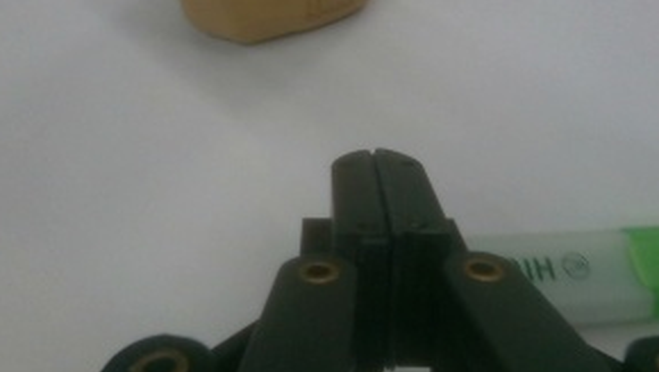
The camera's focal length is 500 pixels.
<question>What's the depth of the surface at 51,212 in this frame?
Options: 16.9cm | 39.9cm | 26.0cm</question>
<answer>16.9cm</answer>
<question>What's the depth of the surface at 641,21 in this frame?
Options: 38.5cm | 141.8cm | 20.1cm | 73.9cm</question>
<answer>20.1cm</answer>
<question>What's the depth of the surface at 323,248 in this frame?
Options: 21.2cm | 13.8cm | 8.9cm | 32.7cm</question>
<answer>8.9cm</answer>
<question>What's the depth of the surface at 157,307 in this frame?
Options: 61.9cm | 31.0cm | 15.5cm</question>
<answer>15.5cm</answer>
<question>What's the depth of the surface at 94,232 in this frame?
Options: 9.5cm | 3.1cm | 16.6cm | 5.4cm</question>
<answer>16.6cm</answer>
